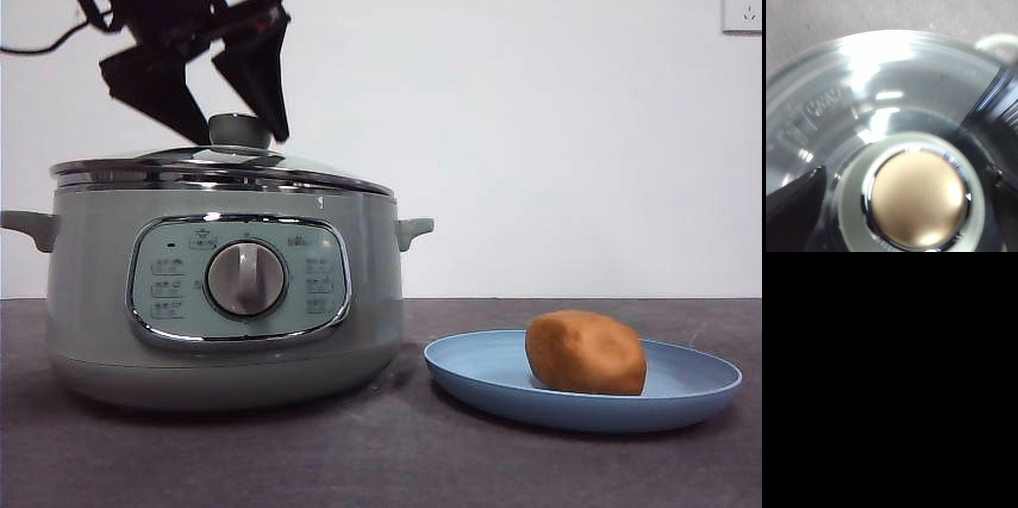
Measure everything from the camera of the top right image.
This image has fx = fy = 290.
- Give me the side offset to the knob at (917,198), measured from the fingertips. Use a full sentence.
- The lateral offset of the knob at (917,198) from the gripper fingertips is 0.5 centimeters right.
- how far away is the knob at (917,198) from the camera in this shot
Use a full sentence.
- The photo places the knob at (917,198) at a depth of 11.3 centimeters.
